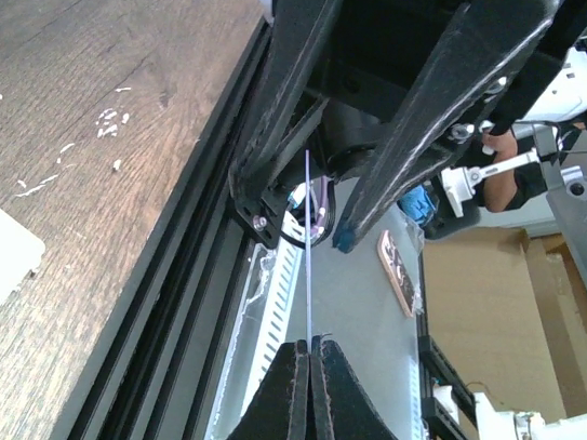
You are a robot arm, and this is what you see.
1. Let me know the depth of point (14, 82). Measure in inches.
approx. 9.9 in
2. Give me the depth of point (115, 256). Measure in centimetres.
approx. 27.8 cm
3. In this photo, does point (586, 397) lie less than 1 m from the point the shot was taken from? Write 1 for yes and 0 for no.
0
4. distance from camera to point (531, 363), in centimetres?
approx. 260.5 cm
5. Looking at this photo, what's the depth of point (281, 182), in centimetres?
approx. 44.5 cm
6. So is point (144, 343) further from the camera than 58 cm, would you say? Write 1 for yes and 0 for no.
0
